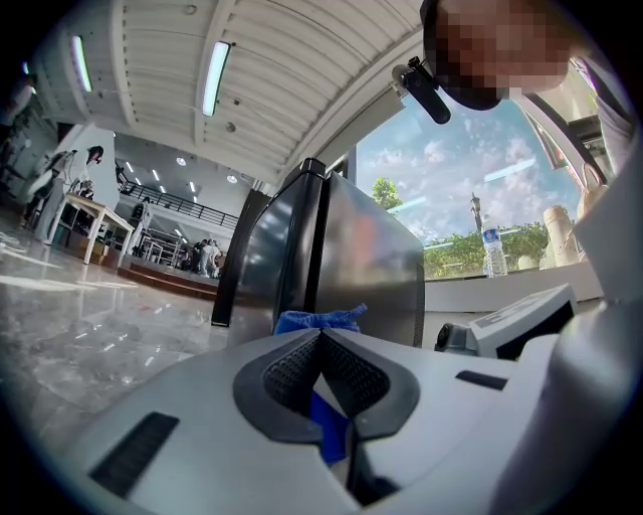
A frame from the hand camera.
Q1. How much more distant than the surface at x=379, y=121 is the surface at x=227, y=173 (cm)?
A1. 541 cm

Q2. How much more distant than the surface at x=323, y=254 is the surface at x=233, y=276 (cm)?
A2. 83 cm

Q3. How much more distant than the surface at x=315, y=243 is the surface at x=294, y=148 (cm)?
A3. 250 cm

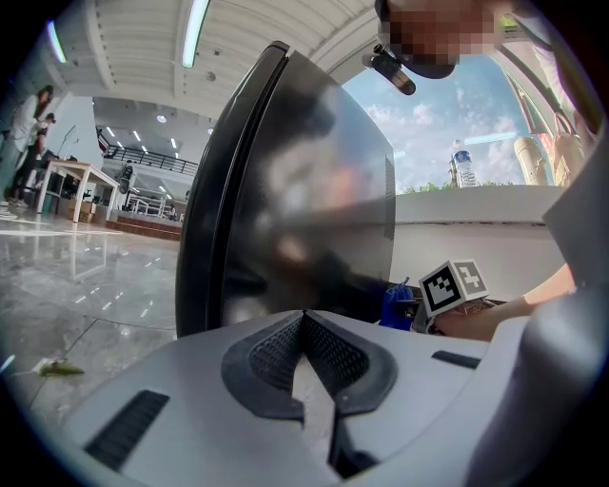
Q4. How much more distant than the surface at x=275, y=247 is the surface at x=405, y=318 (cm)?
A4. 11 cm

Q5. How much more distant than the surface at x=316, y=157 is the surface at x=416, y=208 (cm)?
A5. 21 cm

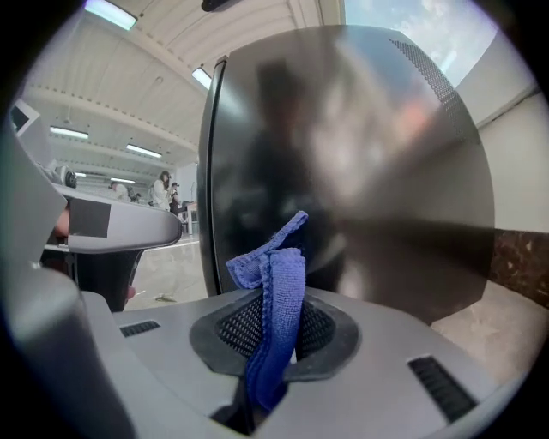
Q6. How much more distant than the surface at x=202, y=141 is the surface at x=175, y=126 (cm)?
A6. 244 cm

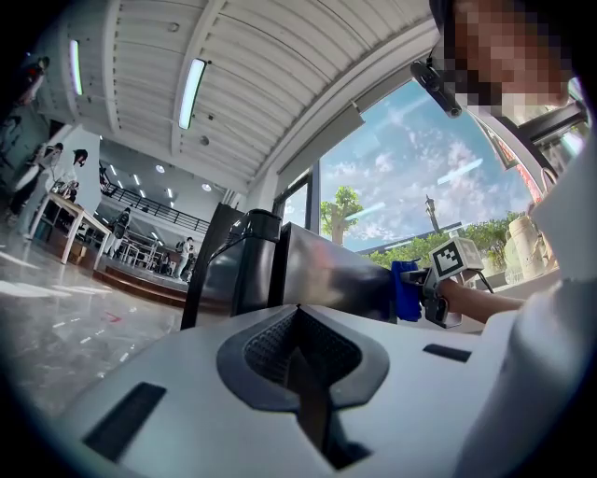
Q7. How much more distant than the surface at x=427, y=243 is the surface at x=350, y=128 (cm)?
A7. 57 cm

